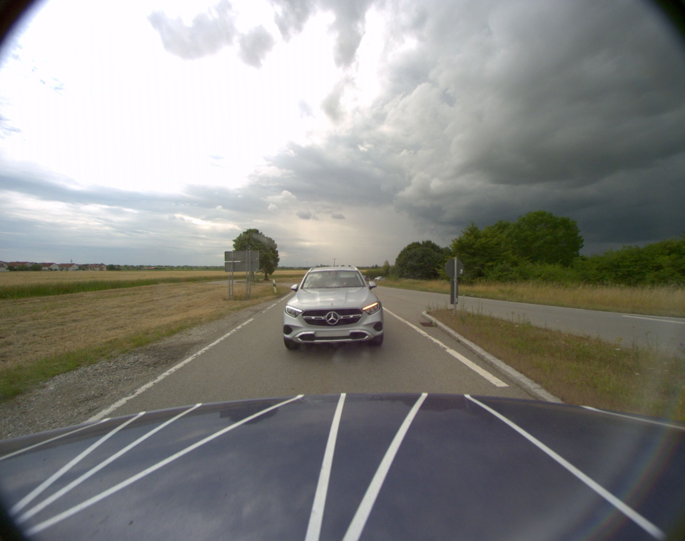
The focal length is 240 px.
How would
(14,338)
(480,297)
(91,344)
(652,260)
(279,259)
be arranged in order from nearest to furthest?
(91,344) → (14,338) → (480,297) → (652,260) → (279,259)

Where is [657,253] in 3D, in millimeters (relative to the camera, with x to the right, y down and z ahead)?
(21339, -1346, 16360)

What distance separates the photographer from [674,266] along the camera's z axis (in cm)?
1558

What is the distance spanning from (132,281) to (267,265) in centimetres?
2171

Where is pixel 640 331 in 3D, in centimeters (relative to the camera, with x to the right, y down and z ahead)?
(781, 152, 633)

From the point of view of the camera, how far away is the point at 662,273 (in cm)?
1563

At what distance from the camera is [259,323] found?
781 centimetres

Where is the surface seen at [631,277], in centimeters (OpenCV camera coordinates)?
(2017, 30, 1689)

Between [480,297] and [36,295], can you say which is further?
[36,295]

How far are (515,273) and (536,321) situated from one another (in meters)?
16.0

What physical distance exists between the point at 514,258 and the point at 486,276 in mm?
2777

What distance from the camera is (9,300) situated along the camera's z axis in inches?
566

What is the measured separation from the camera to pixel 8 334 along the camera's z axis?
7.05 metres

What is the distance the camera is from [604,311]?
967 centimetres

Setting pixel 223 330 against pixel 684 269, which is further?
pixel 684 269

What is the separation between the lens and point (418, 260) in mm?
40843

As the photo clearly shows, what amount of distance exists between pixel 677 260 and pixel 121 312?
3305cm

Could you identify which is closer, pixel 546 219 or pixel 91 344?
pixel 91 344

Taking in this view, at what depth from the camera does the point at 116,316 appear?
394 inches

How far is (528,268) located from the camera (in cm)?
2114

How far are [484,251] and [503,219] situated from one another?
14.7 m

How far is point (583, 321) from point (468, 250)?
56.8 feet

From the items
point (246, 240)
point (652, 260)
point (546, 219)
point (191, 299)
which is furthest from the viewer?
point (246, 240)
